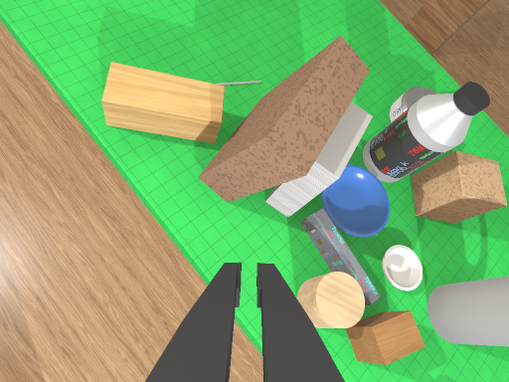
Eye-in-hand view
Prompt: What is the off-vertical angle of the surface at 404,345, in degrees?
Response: 90 deg

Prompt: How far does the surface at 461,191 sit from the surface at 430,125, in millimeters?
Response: 85 mm

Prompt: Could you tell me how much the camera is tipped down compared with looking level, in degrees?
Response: 63 deg

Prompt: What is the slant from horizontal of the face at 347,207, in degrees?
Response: 0 deg

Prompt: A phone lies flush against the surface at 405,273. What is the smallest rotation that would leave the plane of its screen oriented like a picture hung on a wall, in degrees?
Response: 89 deg

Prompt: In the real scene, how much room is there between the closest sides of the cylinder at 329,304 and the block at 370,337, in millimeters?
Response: 11 mm

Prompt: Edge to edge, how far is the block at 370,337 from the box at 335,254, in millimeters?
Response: 15 mm

